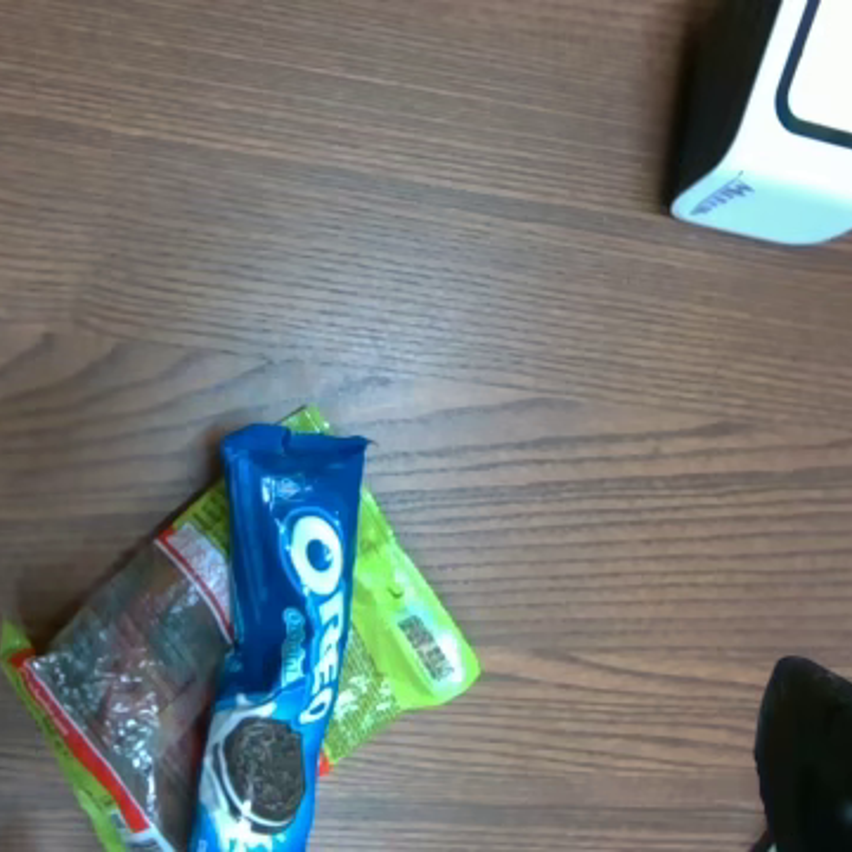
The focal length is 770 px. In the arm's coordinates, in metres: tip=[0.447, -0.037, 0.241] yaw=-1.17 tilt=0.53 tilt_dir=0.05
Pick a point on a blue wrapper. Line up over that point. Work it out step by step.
Blue wrapper: at (294, 472)
Going straight down, the gripper lands at: (233, 535)
Offset right in the picture ≈ 0.021 m
Offset up in the picture ≈ 0.025 m
Picture right, in the arm's axes = (cos(yaw), sin(yaw)) = (cos(-1.17), sin(-1.17)) = (0.390, -0.921)
Picture up, in the arm's axes = (-sin(yaw), cos(yaw)) = (0.921, 0.390)
Move = offset right × picture right + offset up × picture up = 0.021 × (0.390, -0.921) + 0.025 × (0.921, 0.390) = (0.031, -0.010) m
New position = tip + move = (0.447, -0.037) + (0.031, -0.010) = (0.478, -0.047) m
Distance to move = √(0.031² + (-0.010)²) = 0.033 m
Lined up already (within 0.02 m)? 0.033 ≥ 0.02, so no
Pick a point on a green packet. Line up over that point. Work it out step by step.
Green packet: at (114, 687)
Going straight down, the gripper lands at: (233, 535)
Offset right in the picture ≈ -0.043 m
Offset up in the picture ≈ -0.059 m
Picture right, in the arm's axes = (cos(yaw), sin(yaw)) = (cos(-1.17), sin(-1.17)) = (0.390, -0.921)
Picture up, in the arm's axes = (-sin(yaw), cos(yaw)) = (0.921, 0.390)
Move = offset right × picture right + offset up × picture up = -0.043 × (0.390, -0.921) + (-0.059) × (0.921, 0.390) = (-0.071, 0.017) m
New position = tip + move = (0.447, -0.037) + (-0.071, 0.017) = (0.376, -0.020) m
Distance to move = √((-0.071)² + 0.017²) = 0.073 m
Lined up already (within 0.02 m)? 0.073 ≥ 0.02, so no
